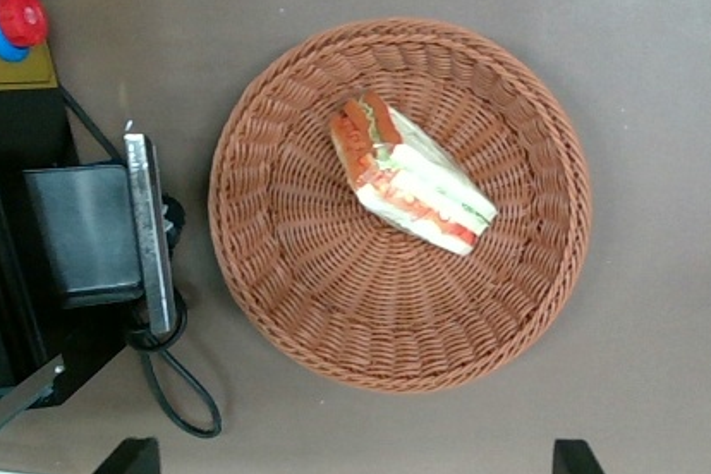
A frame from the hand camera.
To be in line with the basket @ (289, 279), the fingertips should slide 0.09 m left.
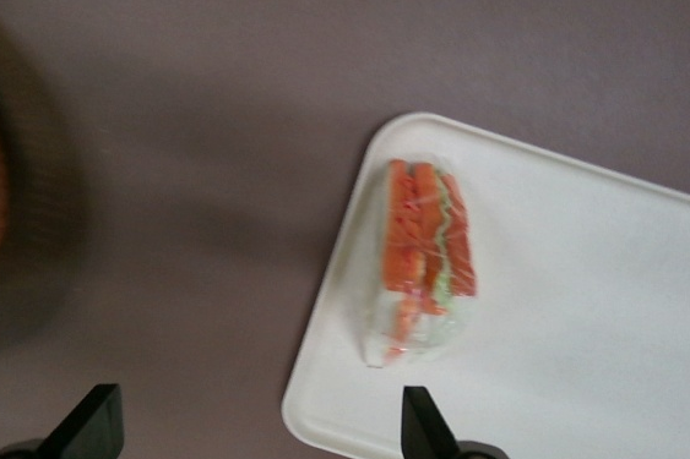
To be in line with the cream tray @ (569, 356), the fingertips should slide 0.21 m right.
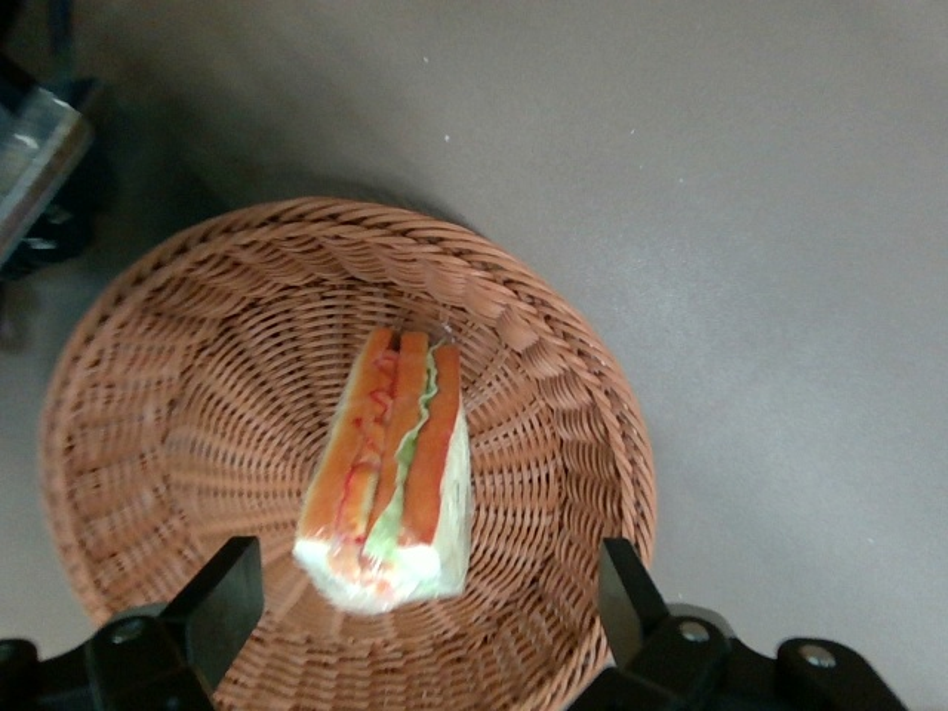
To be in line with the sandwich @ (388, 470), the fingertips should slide 0.02 m left.
